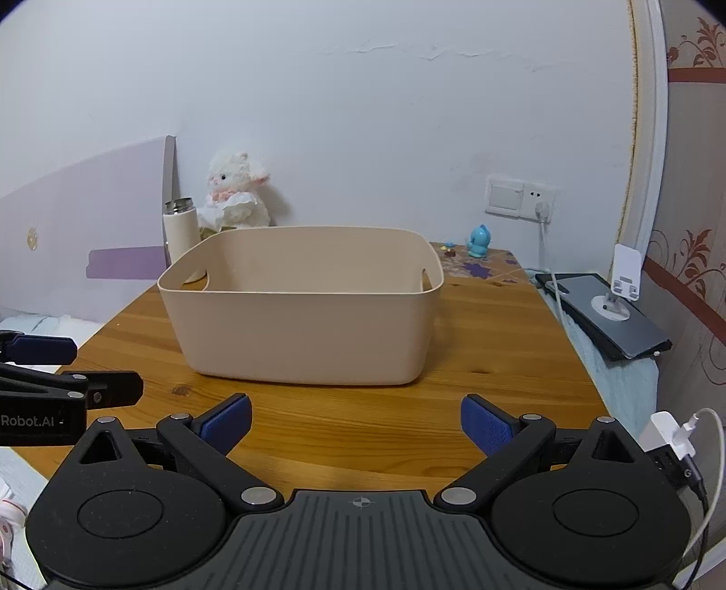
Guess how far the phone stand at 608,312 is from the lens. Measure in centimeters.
Looks like 57.6 centimeters.

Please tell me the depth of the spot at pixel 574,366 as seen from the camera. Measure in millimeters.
Its depth is about 383 millimeters.

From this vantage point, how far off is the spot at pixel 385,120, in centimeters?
Its depth is about 64.9 centimeters.

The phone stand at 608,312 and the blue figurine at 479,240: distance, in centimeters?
Best guess: 32.6 centimeters.

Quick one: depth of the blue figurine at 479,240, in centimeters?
I'd say 68.3 centimeters.

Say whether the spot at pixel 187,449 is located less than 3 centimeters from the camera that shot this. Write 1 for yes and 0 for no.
0

